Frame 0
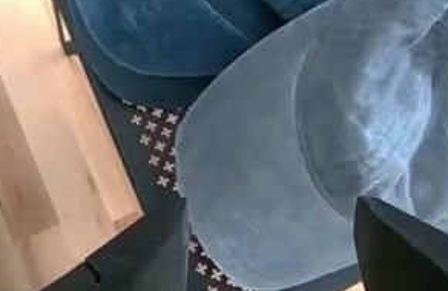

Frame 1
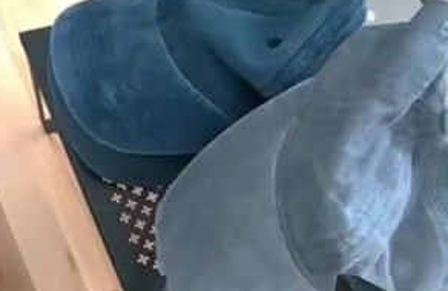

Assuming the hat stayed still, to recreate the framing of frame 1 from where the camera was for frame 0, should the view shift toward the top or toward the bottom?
toward the top

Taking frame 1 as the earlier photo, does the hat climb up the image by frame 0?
yes

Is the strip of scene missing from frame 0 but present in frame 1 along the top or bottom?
top

